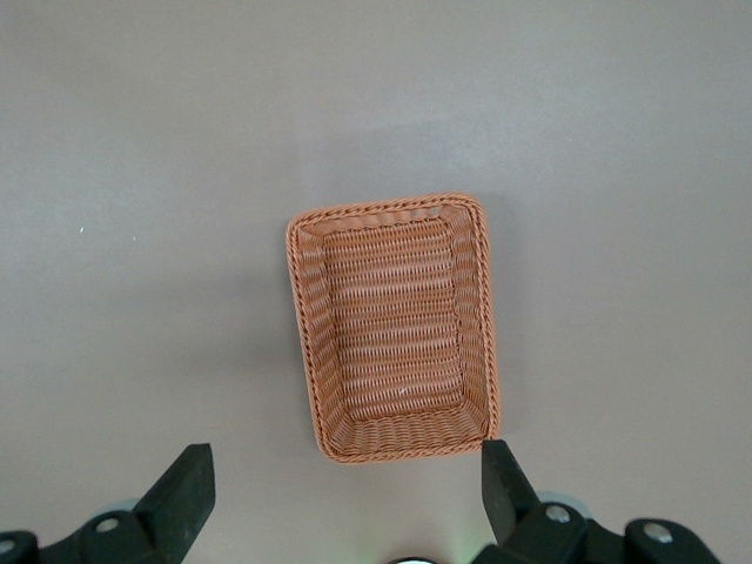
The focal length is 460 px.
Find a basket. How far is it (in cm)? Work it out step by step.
Pixel: (390, 275)
Edges: (382, 202), (413, 456)
Apparent size = sqrt((413 - 382)**2 + (456 - 202)**2) = 256 px
True size ~ 33.8 cm
Depth = focal length * true size / apparent size = 460 * 33.8 / 256 = 60.7 cm
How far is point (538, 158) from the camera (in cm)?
58.0
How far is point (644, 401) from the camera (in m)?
0.636
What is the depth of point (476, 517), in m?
0.674
